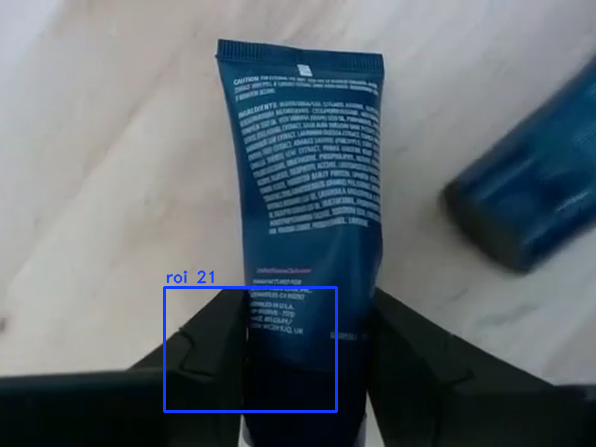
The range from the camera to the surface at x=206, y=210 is 120 mm.
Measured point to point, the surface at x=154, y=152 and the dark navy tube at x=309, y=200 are 62 mm apart.
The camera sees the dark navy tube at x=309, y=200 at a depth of 87 mm.
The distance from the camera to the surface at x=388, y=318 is 84 mm.
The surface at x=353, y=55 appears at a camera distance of 100 mm.
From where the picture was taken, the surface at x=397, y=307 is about 89 mm away.
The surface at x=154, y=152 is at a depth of 123 mm.
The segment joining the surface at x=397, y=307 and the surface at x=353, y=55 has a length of 61 mm.
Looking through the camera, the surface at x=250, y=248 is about 92 mm away.
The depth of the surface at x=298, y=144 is 88 mm.
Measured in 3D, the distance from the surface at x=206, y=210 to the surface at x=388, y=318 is 63 mm.
